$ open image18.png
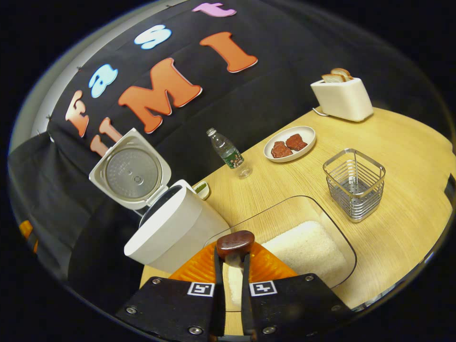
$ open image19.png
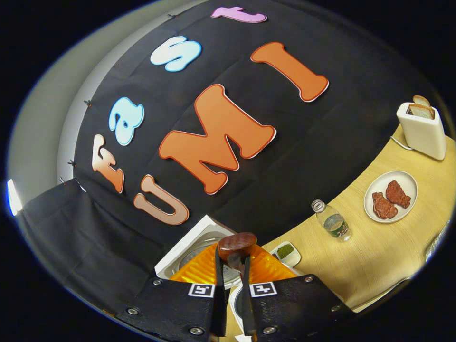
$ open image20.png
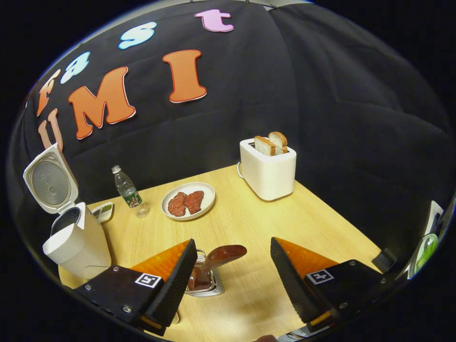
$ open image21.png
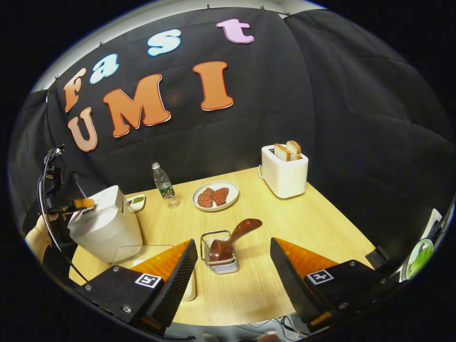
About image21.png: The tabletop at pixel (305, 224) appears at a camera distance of thirty-nine centimetres.
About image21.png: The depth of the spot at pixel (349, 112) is forty-eight centimetres.
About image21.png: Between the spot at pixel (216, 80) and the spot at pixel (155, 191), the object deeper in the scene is the spot at pixel (155, 191).
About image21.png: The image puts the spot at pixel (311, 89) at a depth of sixty-five centimetres.
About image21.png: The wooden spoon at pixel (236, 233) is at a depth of twenty-six centimetres.
